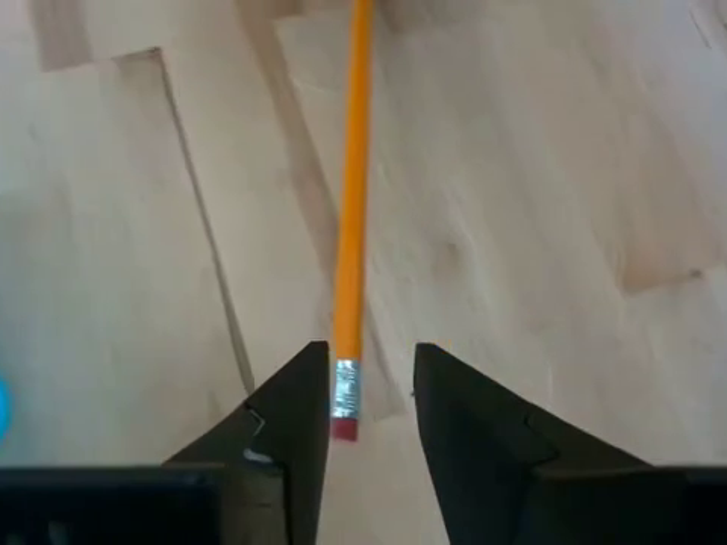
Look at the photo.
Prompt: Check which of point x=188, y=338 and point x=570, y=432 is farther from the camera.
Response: point x=188, y=338

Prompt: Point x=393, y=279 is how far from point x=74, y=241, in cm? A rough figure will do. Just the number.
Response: 11

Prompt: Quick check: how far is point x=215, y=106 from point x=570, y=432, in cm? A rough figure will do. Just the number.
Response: 16

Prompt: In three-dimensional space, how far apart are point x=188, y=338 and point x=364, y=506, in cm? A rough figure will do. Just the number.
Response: 8

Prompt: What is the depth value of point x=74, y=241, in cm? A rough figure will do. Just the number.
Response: 16

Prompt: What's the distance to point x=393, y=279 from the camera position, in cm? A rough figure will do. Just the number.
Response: 18

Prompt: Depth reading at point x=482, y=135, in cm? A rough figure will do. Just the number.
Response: 20

